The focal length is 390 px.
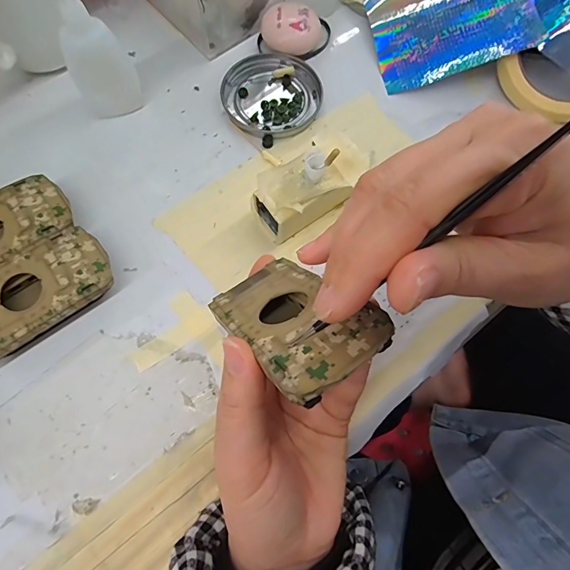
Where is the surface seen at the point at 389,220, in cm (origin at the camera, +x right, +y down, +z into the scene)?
(3.1, -1.9, 11.6)

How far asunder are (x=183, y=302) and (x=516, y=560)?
0.24 metres

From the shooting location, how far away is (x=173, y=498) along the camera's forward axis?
0.731 feet

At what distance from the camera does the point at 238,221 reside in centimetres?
28.6

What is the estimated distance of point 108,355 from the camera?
9.97 inches

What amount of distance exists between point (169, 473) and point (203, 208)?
0.579 ft

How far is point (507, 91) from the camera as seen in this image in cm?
31.9

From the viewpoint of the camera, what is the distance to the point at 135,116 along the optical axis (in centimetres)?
31.3

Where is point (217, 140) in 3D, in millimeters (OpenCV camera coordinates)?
(-53, -113, 308)

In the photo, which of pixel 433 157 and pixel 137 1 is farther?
pixel 137 1

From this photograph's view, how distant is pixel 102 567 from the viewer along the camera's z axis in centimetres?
21.0

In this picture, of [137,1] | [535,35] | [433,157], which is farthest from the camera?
[137,1]

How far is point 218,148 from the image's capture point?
30.6cm

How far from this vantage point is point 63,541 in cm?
22.0

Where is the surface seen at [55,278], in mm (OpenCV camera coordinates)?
(-142, -4, 244)

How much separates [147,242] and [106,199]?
47mm

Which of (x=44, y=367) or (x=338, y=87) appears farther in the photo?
(x=338, y=87)

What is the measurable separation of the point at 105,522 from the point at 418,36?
418mm

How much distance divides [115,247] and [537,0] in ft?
1.25

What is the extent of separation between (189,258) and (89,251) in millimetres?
63

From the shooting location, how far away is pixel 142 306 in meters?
0.26

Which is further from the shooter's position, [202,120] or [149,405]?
[202,120]

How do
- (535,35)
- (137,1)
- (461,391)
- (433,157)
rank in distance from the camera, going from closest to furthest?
(433,157)
(535,35)
(137,1)
(461,391)
